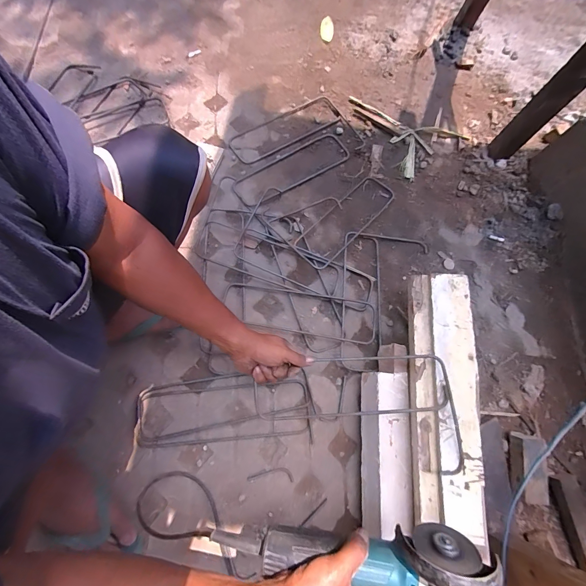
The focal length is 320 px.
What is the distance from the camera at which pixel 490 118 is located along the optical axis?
98.5 centimetres

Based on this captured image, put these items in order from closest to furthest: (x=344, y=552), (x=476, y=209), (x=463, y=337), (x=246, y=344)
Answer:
(x=344, y=552) < (x=246, y=344) < (x=463, y=337) < (x=476, y=209)

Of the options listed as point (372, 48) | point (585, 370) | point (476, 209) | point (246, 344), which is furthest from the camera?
point (372, 48)

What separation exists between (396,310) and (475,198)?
42.1 centimetres

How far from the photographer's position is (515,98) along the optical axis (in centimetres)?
99.9

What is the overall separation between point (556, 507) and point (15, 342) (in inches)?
38.02

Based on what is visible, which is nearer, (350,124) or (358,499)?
(358,499)

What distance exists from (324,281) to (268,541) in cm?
52.1

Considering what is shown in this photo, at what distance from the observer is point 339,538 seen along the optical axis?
16.01 inches

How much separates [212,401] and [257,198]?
50.1 cm

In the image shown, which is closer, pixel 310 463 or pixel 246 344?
pixel 246 344

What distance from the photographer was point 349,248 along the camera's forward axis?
80.6cm

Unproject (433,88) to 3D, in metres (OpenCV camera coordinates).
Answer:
(0.460, -0.670, 1.036)

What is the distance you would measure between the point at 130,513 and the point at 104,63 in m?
1.11

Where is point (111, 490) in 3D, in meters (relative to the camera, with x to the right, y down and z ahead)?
(-0.333, 0.364, 0.589)

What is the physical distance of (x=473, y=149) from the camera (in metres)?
0.94

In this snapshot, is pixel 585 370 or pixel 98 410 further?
pixel 585 370

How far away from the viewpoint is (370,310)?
2.546ft

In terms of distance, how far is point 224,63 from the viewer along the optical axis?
0.96m

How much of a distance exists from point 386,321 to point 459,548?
454 millimetres

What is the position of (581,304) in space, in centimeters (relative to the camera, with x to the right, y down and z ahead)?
(71.3, 2.8, 78.2)

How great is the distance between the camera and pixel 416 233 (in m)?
0.84

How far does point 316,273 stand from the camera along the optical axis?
0.78 m
